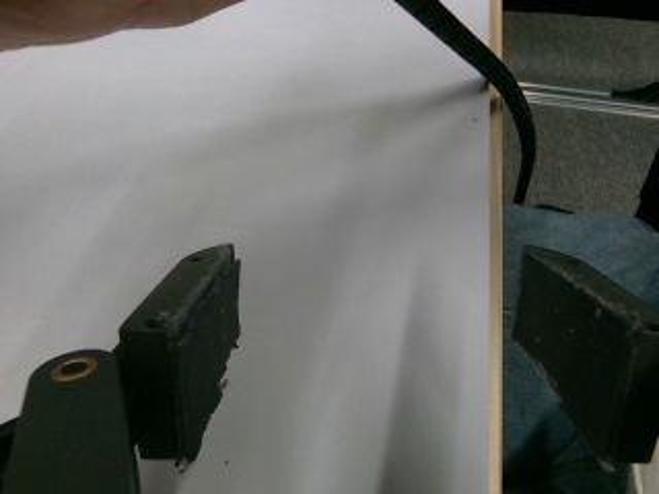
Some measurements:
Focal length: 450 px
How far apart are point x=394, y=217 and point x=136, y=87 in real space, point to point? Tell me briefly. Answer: Point x=394, y=217 and point x=136, y=87 are 16.1 centimeters apart.
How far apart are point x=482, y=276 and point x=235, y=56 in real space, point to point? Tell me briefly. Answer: Point x=482, y=276 and point x=235, y=56 are 18.8 centimeters apart.
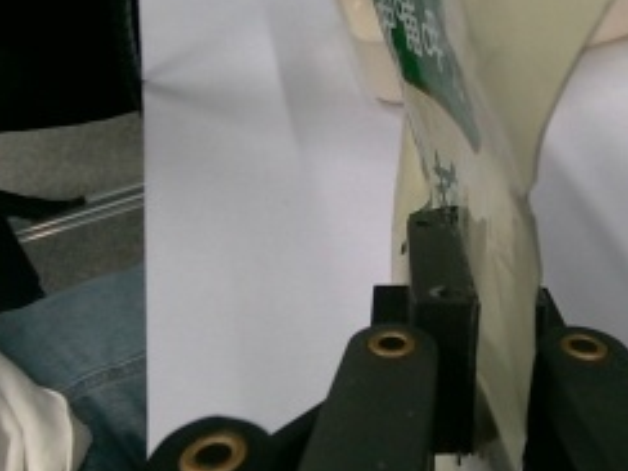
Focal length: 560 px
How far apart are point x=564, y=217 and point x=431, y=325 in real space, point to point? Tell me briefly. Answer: Point x=564, y=217 and point x=431, y=325 are 19.3 centimeters apart.
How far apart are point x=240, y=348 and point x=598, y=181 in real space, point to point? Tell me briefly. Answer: Point x=240, y=348 and point x=598, y=181 are 18.1 centimeters apart.
